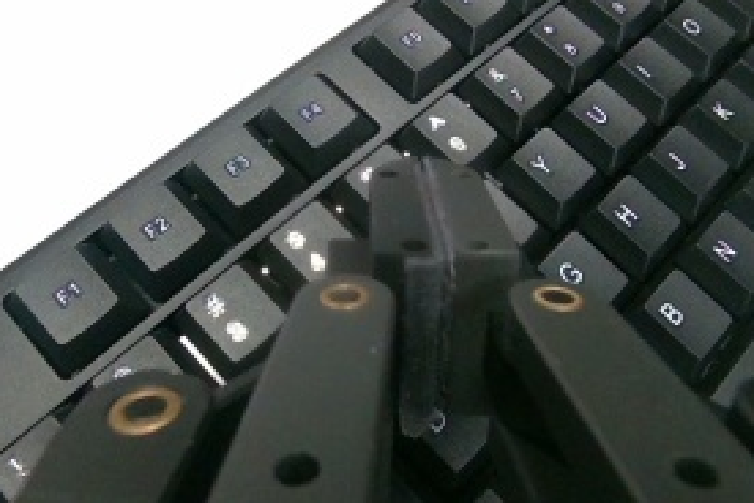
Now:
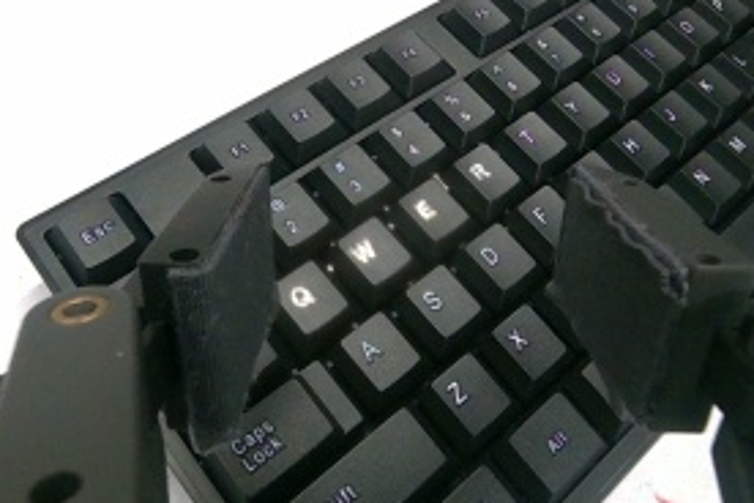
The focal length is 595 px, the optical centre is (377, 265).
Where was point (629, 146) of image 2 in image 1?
[624, 216]
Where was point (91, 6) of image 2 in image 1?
out of view
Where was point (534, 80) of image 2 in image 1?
[487, 131]
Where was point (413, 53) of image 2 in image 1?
[318, 110]
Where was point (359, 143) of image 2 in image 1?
[240, 261]
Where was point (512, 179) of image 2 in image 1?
hidden
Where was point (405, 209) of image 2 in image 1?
hidden
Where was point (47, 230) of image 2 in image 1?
out of view
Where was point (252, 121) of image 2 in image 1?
[88, 244]
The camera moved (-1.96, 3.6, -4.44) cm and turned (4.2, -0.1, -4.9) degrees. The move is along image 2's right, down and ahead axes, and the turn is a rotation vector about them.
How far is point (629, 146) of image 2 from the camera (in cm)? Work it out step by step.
In image 1: (624, 216)
Lens distortion: small
Without the rotation = (624, 216) rotated by (-4.2, 0.1, 4.9) degrees = (626, 281)
Shift in y = 281 − 146 = 135 px
Pixels from centre = 281 − 265 = 16 px
Depth = (focal length × move down − pixels from centre × move ahead) ÷ shift = (595 × 3.6 − 16 × (-4.44)) ÷ 135 = (2142 − (-71.04)) ÷ 135 = 2213.04 ÷ 135 = 16.4 cm
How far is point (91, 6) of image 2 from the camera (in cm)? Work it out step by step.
In image 1: out of view, so can't triangulate
Depth by eye ≈ 18.3 cm
